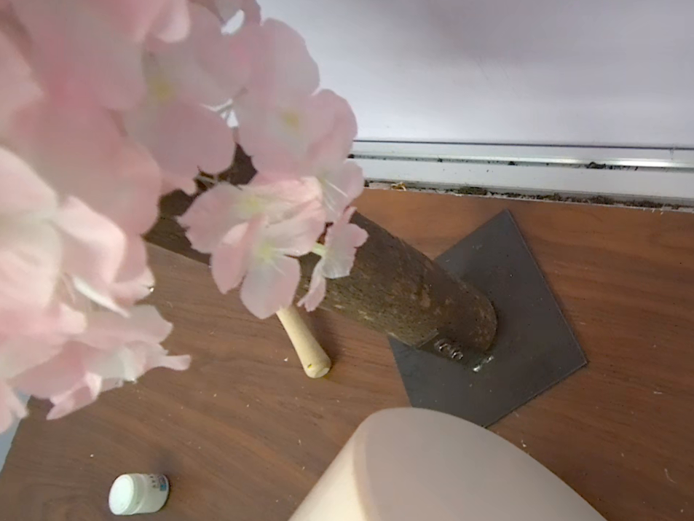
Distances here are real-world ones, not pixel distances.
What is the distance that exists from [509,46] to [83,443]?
1.977 ft

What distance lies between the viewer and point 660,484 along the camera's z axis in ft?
0.836

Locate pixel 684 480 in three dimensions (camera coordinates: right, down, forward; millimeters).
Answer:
(204, 126, 246)

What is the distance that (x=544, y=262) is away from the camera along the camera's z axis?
36.1 cm

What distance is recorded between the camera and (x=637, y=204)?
33.4cm

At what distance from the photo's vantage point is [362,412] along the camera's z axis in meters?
0.423

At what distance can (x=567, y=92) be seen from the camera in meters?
0.309

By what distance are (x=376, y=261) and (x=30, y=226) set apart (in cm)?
17.0

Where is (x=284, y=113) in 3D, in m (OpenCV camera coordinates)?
(-0.015, -0.040, 0.163)

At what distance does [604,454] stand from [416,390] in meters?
0.158

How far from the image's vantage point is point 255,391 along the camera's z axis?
510 mm

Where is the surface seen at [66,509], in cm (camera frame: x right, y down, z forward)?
(-28.5, 25.4, 62.5)

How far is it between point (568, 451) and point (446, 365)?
117 millimetres

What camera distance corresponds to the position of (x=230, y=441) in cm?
50.7

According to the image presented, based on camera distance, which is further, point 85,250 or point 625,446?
point 625,446

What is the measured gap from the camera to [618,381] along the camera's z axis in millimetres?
294

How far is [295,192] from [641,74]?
0.229 metres

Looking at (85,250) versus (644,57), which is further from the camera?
(644,57)

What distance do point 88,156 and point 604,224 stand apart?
32.8cm

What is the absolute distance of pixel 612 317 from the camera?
0.312 meters

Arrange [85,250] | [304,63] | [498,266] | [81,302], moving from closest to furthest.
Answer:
[85,250], [81,302], [304,63], [498,266]

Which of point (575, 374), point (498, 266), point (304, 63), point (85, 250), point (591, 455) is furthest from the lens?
point (498, 266)

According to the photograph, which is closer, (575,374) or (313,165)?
(313,165)
